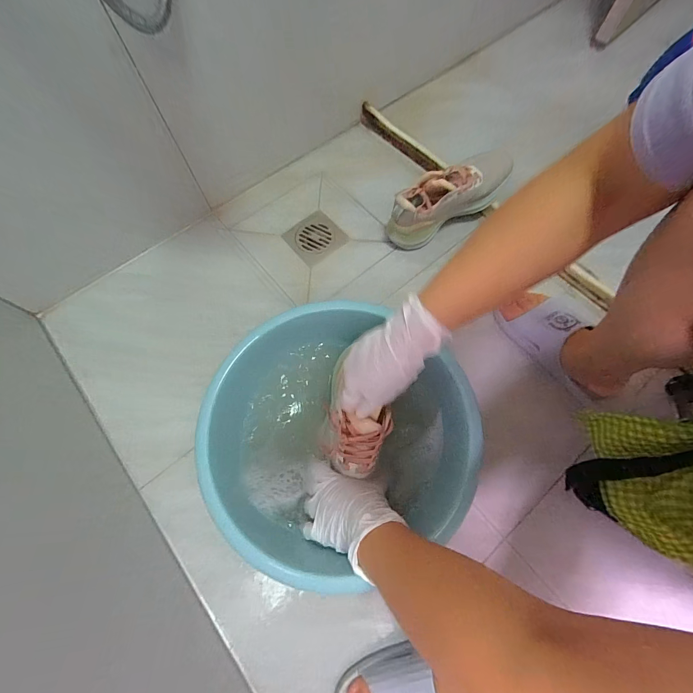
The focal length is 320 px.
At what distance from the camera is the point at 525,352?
21.20 inches

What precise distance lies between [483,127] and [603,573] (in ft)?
3.81

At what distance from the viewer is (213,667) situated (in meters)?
0.39

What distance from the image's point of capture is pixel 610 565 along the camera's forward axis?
0.44 meters

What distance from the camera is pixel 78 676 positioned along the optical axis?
0.34 m

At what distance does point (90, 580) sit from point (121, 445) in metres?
0.18

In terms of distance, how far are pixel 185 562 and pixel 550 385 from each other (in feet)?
2.03

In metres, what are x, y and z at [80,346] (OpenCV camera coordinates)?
(-0.460, 0.000, 0.555)

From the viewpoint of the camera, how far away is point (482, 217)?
0.66 m

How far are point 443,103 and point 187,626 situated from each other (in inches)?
48.77

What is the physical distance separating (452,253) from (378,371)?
398 millimetres

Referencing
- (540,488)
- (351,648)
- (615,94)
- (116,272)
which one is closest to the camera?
(351,648)

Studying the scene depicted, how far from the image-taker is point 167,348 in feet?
1.83

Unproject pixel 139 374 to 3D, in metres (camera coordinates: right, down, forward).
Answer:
(-0.350, 0.049, 0.542)

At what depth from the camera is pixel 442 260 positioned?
0.63 metres

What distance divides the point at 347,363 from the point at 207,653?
0.41 m

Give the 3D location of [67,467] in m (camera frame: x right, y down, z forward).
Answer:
(-0.427, 0.185, 0.484)

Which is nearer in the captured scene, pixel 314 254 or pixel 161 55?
pixel 161 55

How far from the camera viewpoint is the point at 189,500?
0.48 meters

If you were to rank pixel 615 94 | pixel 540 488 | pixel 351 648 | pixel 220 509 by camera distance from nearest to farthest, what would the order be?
pixel 220 509 < pixel 351 648 < pixel 540 488 < pixel 615 94

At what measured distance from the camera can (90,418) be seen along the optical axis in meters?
0.52

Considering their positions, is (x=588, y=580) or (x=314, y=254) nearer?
(x=588, y=580)

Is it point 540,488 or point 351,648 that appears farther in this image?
point 540,488
